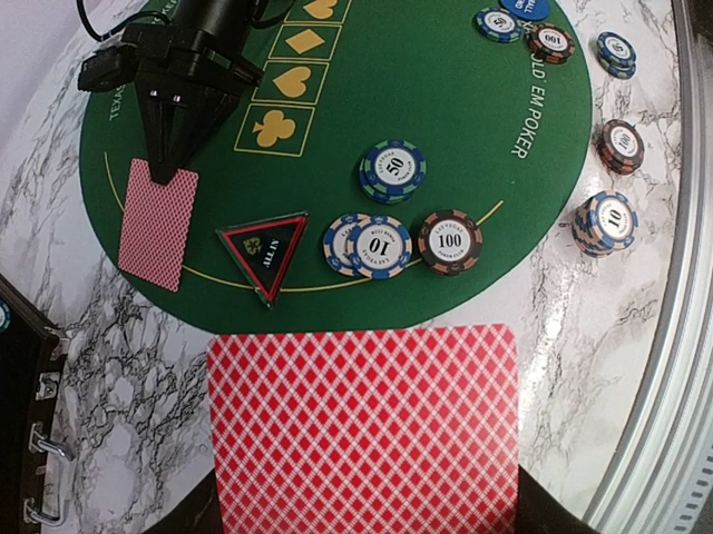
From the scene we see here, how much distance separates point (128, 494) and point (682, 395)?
1.495 feet

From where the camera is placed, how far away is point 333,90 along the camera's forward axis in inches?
10.42

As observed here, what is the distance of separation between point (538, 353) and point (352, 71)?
0.25 metres

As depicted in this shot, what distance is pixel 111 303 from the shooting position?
26.0 centimetres

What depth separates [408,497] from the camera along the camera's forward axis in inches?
2.55

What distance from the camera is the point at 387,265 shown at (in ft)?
0.75

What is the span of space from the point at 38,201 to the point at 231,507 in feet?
1.32

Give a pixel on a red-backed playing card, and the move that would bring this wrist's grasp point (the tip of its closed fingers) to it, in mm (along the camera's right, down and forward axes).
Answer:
[363, 429], offset (-1, -23, -25)

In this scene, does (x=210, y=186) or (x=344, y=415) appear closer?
(x=344, y=415)

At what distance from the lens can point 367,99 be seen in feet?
0.86

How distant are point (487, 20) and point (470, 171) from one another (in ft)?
0.49

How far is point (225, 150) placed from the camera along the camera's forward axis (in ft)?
0.87

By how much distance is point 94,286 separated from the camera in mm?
264

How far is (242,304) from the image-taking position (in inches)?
9.74

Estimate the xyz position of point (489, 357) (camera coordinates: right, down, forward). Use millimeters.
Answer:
(25, 16, 70)

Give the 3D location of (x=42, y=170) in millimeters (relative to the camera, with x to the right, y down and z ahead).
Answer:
(-344, -112, 292)

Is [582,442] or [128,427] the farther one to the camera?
[128,427]

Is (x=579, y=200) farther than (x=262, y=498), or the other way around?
(x=579, y=200)

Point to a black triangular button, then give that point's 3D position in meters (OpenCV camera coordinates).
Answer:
(265, 247), at (-0.065, -0.018, 0.246)
